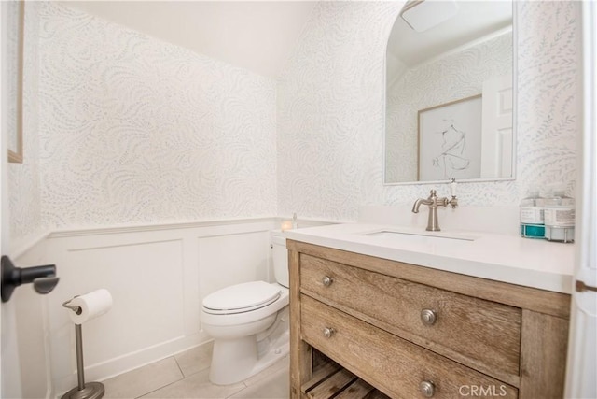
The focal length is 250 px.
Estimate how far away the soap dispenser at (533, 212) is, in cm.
83.3
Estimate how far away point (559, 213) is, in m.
0.752
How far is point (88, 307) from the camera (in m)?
1.200
